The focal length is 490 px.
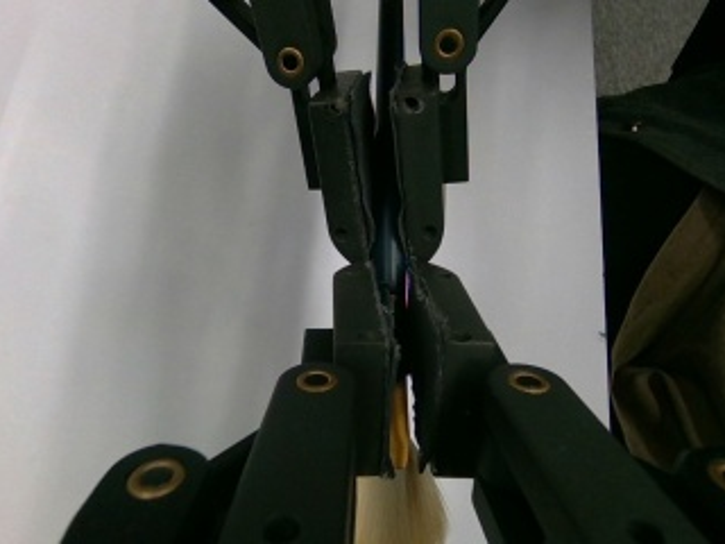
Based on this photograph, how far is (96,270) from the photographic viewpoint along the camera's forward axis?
213 mm

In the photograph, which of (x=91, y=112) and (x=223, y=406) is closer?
(x=223, y=406)

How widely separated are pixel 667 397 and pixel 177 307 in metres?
0.27

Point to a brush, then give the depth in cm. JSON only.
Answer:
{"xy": [411, 499], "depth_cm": 8.4}

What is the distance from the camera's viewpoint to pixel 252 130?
0.23 meters

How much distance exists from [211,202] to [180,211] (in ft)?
0.05

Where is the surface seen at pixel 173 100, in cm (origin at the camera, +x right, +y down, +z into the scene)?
(-9.1, -8.2, 23.2)

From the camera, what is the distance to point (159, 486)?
0.06 metres

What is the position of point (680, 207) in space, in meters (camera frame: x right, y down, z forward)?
(0.202, -0.041, 0.316)

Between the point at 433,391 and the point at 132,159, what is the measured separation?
20.2 centimetres

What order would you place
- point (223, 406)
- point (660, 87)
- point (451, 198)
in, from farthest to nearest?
point (660, 87) > point (451, 198) > point (223, 406)

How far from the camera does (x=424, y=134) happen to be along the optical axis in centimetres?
8.1

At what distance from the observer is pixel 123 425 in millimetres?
197

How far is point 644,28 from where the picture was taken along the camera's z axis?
3.134ft

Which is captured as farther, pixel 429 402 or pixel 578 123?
pixel 578 123

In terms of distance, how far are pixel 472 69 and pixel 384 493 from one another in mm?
208

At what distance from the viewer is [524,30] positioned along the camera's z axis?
0.24 metres

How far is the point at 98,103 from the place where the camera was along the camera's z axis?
0.764 feet
